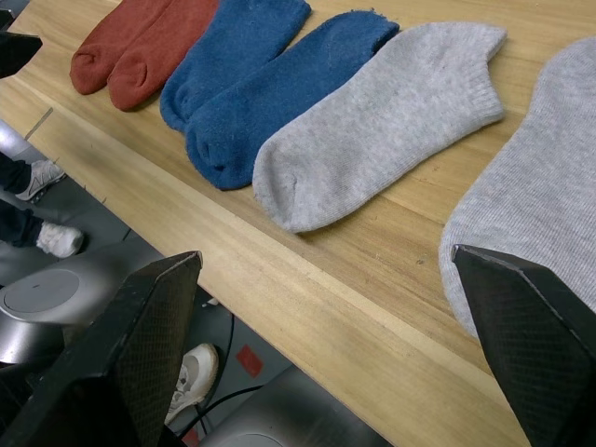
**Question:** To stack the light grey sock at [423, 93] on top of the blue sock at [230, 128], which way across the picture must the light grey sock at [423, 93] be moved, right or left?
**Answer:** Left

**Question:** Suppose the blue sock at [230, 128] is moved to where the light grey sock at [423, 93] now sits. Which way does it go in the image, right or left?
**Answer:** Right

